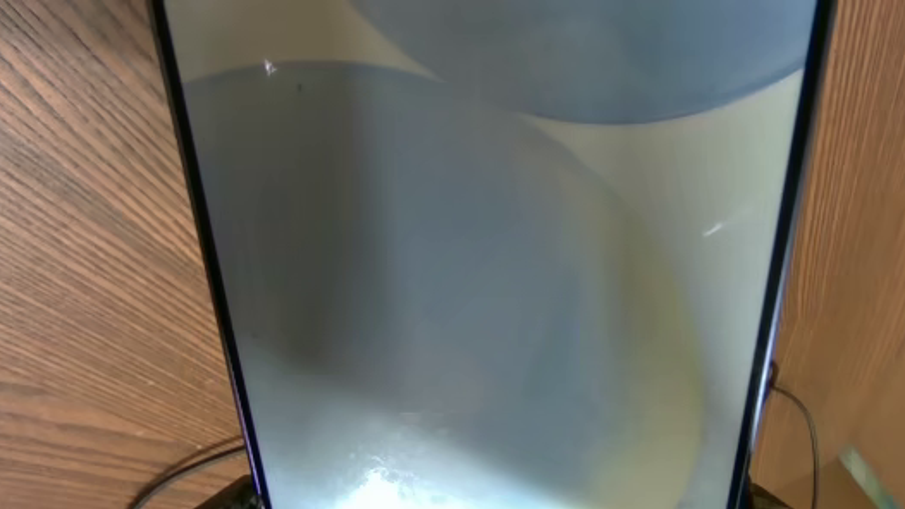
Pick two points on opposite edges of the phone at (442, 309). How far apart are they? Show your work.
Real span ~ 7.5 cm
Opposite edges: (215, 309), (776, 309)
Span in the image = 776 - 215 = 561 px
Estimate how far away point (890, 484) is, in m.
0.852
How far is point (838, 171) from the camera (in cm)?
32.7
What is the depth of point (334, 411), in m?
0.080
